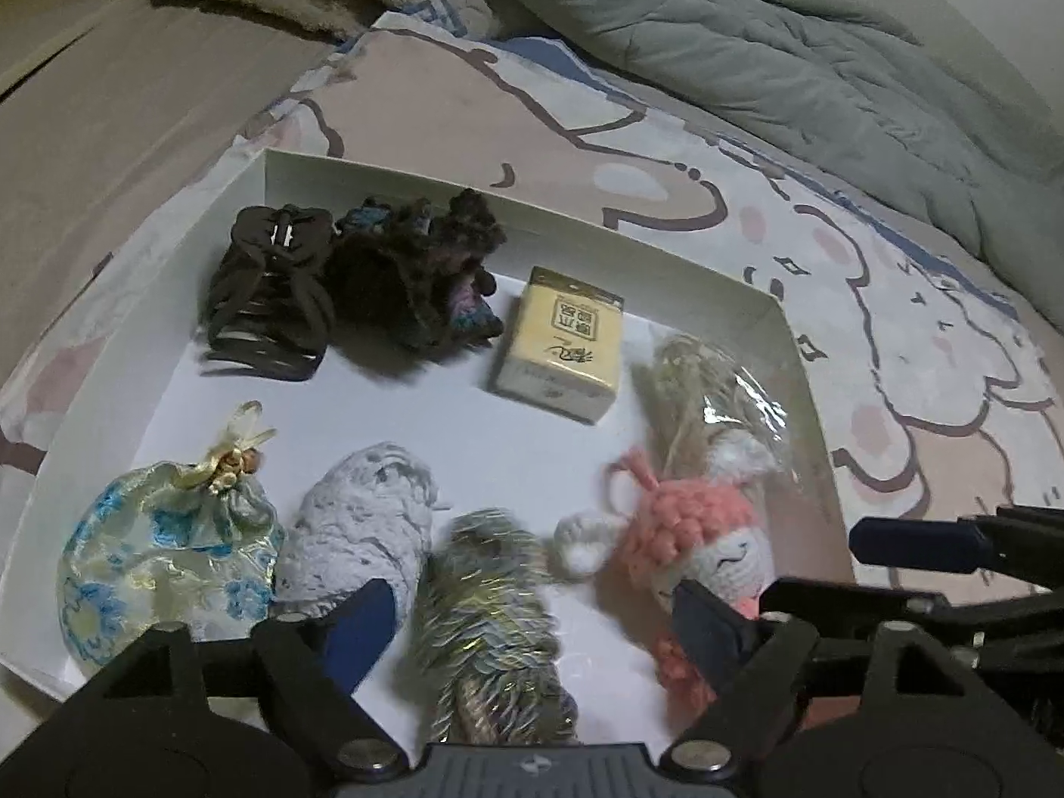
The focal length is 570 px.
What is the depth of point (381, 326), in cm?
25.8
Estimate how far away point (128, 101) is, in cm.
30.9
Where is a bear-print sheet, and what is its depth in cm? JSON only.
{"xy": [914, 330], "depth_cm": 46.3}
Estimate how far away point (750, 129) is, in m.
0.62
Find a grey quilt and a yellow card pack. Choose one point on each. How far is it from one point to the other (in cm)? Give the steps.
Grey quilt: at (801, 57), depth ≈ 60.9 cm
Yellow card pack: at (563, 352), depth ≈ 25.7 cm
Difference in the image plane ≈ 66.4 cm
Depth difference = 60.9 - 25.7 = 35.2 cm
Total distance = sqrt(difference in the image plane^2 + depth difference^2) = sqrt(66.4^2 + 35.2^2) = 75.2 cm
